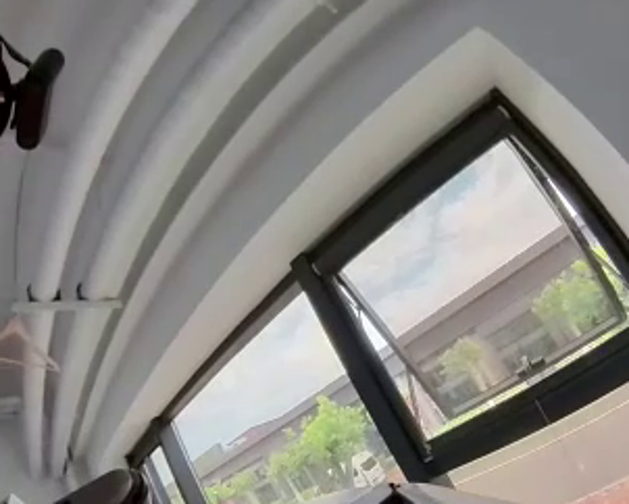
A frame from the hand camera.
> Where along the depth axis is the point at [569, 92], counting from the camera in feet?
From the viewpoint of this photo, the point at [569, 92] is 1.6 feet away.
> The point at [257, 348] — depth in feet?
Measured from the camera, the point at [257, 348] is 4.6 feet away.
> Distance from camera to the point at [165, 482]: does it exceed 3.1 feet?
yes
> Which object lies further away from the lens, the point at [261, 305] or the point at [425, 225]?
When the point at [261, 305] and the point at [425, 225] are compared by camera distance, the farther is the point at [261, 305].
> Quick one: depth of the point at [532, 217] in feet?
Measured from the camera, the point at [532, 217] is 2.8 feet away.
